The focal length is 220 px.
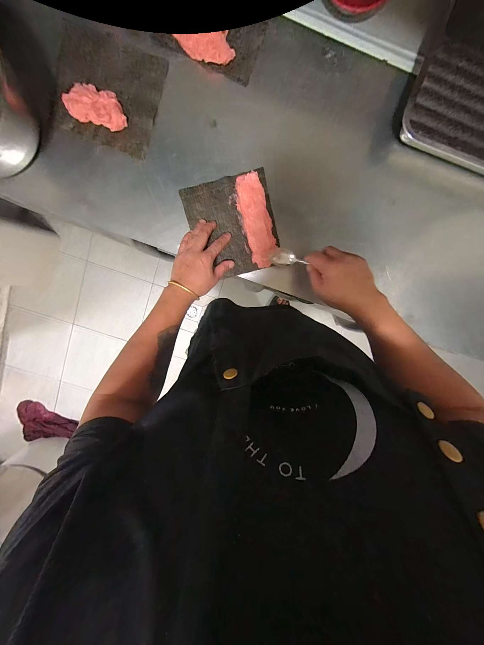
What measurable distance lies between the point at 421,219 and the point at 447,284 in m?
0.17

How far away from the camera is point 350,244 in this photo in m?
0.48

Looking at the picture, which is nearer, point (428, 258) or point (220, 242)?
point (220, 242)

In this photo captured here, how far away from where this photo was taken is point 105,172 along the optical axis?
1.489 ft

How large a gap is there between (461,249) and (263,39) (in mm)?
590

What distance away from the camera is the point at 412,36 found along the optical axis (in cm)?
41.8

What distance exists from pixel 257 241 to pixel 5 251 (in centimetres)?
147.3

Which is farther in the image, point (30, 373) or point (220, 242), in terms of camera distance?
point (30, 373)

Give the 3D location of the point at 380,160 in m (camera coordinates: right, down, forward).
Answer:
(0.284, -0.333, 0.446)

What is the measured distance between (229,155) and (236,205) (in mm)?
100

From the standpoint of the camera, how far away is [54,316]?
130.4cm

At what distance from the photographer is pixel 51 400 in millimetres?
1401

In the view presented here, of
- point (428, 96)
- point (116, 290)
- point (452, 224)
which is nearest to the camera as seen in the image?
point (428, 96)

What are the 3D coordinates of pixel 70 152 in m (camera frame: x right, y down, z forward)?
(-0.352, -0.350, 0.446)

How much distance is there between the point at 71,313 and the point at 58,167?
1094mm

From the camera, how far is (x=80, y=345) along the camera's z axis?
134.8 cm

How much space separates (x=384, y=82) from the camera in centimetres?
41.5

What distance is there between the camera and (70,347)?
1.35 metres

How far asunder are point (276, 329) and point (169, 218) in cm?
47.5

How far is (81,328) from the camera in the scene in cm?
132.8

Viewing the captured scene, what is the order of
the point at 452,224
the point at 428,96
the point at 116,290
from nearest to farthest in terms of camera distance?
the point at 428,96 < the point at 452,224 < the point at 116,290

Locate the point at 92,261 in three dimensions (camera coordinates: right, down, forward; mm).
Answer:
(-863, -353, 1252)

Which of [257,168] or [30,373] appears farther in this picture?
[30,373]
